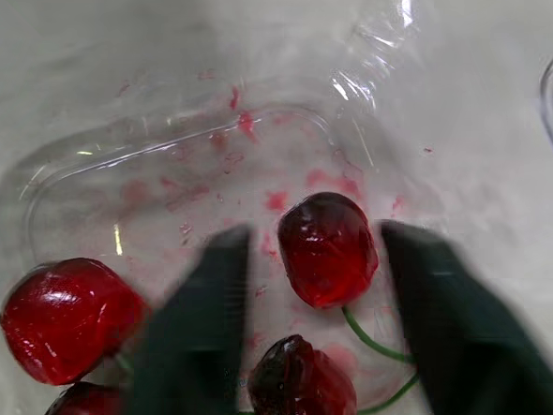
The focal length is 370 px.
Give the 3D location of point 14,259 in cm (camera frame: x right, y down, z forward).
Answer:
(-8.0, 1.6, 11.4)

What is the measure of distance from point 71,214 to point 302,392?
0.087 meters

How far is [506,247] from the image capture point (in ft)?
0.377

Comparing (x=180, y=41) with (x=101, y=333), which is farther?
(x=180, y=41)

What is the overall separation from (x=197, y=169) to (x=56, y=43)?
6.1 cm

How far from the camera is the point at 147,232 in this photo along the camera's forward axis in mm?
118

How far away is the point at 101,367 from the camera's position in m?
0.102

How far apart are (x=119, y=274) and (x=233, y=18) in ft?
0.300

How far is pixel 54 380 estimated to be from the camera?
0.089m

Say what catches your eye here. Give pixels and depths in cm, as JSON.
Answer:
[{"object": "cherry", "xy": [326, 249], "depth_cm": 9.1}]

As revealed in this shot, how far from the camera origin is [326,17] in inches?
4.84

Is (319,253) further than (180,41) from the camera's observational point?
No

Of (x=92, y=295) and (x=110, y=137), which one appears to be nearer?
(x=92, y=295)

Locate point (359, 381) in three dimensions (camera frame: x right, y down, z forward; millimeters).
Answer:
(25, 52, 109)

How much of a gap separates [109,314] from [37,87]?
7.7 centimetres

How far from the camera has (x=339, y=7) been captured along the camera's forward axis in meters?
0.123

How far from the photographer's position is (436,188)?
120 mm

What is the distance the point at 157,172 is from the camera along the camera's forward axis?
12.0 cm
